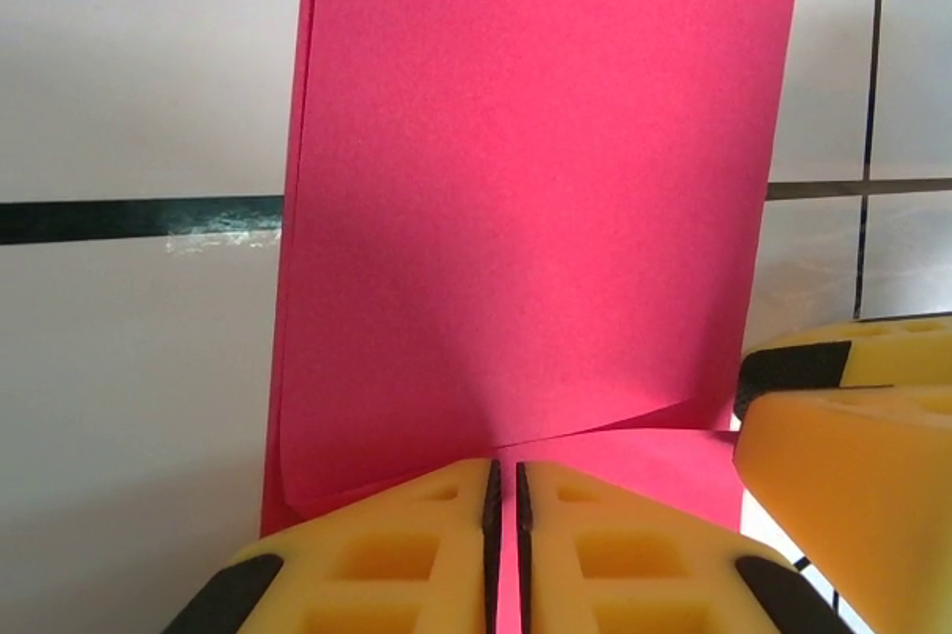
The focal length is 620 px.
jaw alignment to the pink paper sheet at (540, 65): right 0 inches / up 2 inches
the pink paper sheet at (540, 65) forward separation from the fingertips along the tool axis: 1 inch
